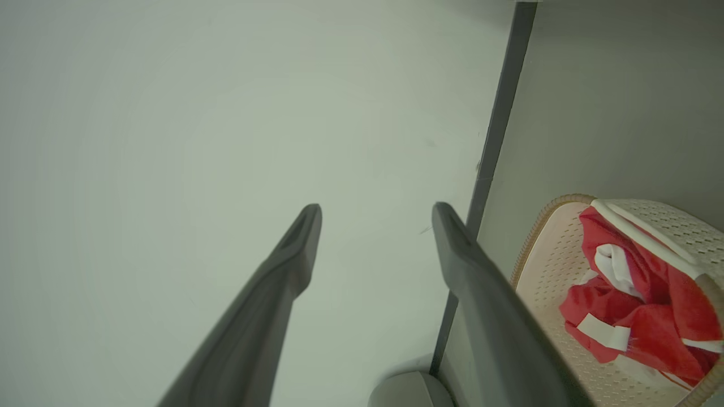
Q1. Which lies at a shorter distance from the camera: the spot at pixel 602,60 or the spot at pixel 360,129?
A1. the spot at pixel 602,60

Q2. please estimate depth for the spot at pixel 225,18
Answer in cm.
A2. 41.9 centimetres

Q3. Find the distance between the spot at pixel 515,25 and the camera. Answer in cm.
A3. 51.7 centimetres

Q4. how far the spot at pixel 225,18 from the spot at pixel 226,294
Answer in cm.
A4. 61.7 centimetres

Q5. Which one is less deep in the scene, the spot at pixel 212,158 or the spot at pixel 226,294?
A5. the spot at pixel 212,158

